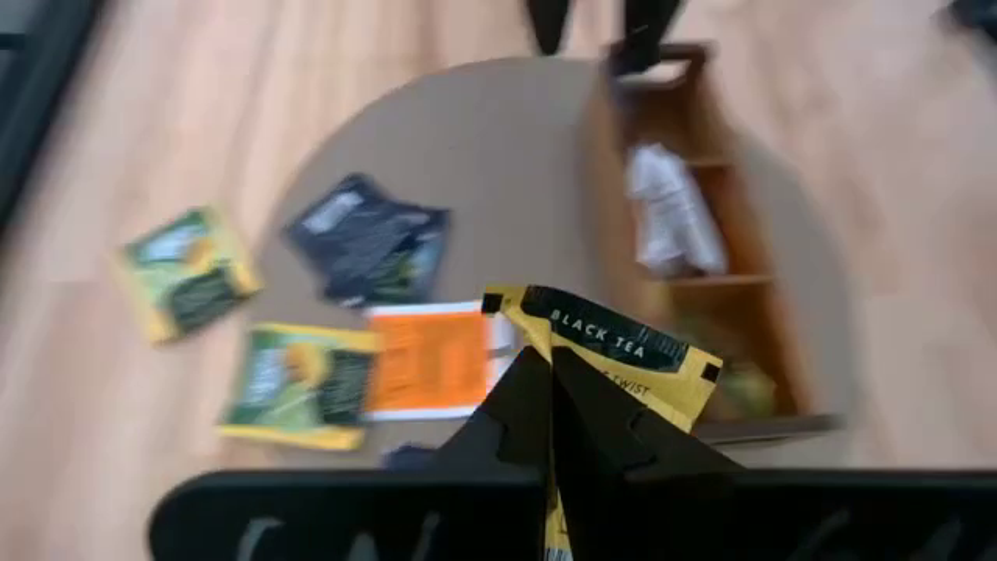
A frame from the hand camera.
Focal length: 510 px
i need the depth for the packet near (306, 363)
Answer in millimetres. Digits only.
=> 281
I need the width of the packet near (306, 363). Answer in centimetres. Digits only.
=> 7.0
